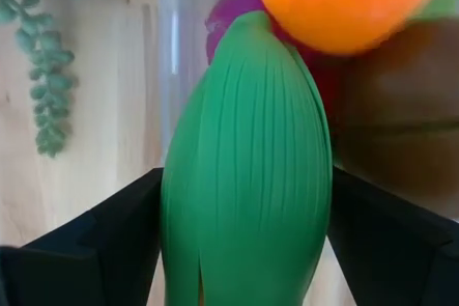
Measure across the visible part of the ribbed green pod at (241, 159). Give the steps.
Real size ~ 4.2 cm
Edge pixels: (167, 159), (331, 159)
Size in the image = 331 - 167 = 164 px
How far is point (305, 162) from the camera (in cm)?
7.9
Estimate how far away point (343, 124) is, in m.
0.11
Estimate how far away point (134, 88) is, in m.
0.19
